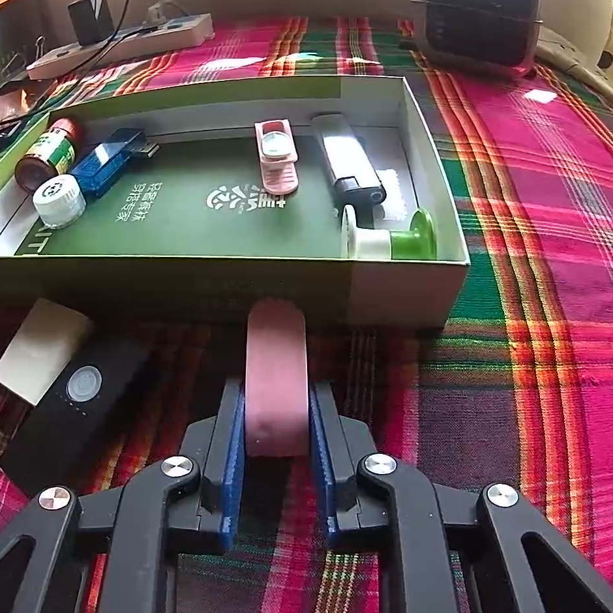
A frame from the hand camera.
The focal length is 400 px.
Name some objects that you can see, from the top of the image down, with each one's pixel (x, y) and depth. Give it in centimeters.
- white power strip: [177, 34], 38.0 cm
- brown glass bottle: [53, 154], 20.6 cm
- blue USB drive: [95, 174], 20.2 cm
- white and black device: [355, 182], 17.8 cm
- white bottle cap: [59, 201], 18.6 cm

